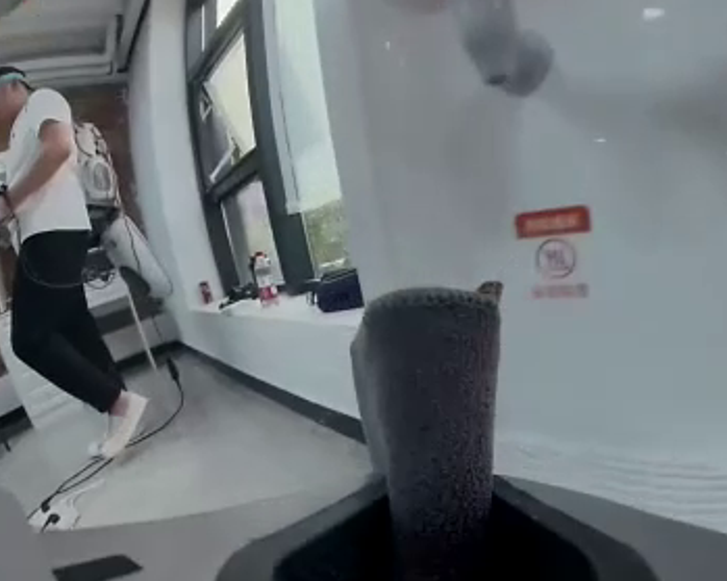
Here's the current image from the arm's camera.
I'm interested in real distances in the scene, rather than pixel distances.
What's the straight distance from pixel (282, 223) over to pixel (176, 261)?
approx 3.2 feet
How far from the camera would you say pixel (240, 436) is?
I'd say 3.6 feet.
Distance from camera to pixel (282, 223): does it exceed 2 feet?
Yes.
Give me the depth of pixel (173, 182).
Its depth is about 6.3 feet.
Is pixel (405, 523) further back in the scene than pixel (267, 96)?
No.
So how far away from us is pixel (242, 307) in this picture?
4.5 feet.
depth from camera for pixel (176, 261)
Close to 6.4 feet.
